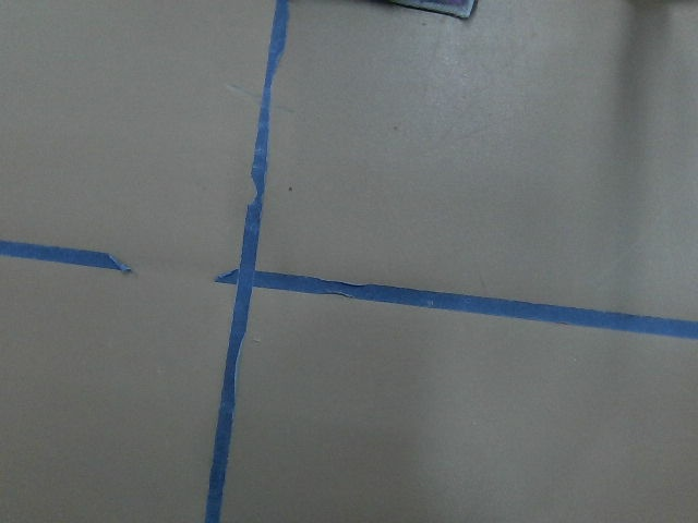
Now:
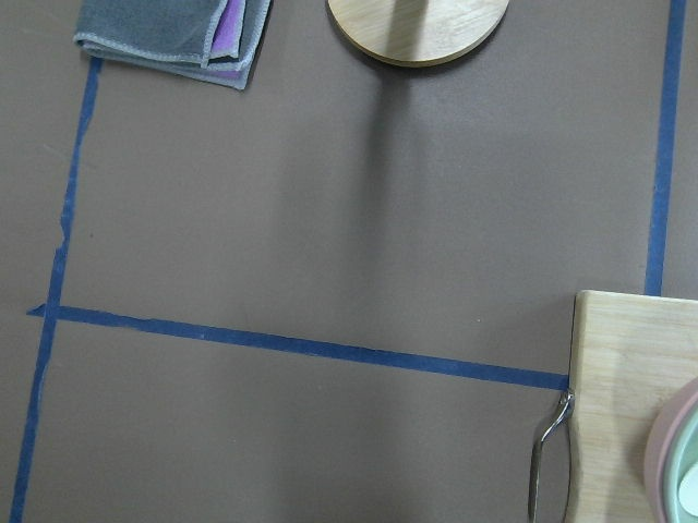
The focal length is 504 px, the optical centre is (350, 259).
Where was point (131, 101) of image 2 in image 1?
[330, 34]
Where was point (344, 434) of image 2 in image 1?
[606, 413]
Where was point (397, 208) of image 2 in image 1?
[661, 152]
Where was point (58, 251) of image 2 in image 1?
[250, 208]
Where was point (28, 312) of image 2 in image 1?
[219, 278]
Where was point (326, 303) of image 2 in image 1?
[579, 263]
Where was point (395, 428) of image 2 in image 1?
[667, 406]
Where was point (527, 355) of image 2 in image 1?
out of view
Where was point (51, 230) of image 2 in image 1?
[241, 184]
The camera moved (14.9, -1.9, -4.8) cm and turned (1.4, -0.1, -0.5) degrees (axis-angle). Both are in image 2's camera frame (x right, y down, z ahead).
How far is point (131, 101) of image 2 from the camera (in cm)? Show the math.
Same point in image 1: (330, 34)
Lens distortion: small
Without the rotation = (330, 34) rotated by (-1.4, 0.1, 0.5) degrees = (333, 48)
Shift in x = 333 - 131 = 202 px
Pixels from centre = 333 - 350 = -17 px
Depth = (focal length · move right - pixels from centre · move ahead) / shift = (504 · 14.9 - (-17) · (-4.8)) / 202 = (7509.6 - 81.6) / 202 = 7428 / 202 = 36.8 cm
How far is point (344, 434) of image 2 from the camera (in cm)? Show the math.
Same point in image 1: (606, 413)
Lens distortion: small
Without the rotation = (606, 413) rotated by (-1.4, 0.1, 0.5) degrees = (608, 429)
Shift in x = 608 - 344 = 264 px
Pixels from centre = 608 - 350 = 258 px
Depth = (focal length · move right - pixels from centre · move ahead) / shift = (504 · 14.9 - 258 · (-4.8)) / 264 = (7509.6 - (-1238.4)) / 264 = 8748 / 264 = 33.1 cm
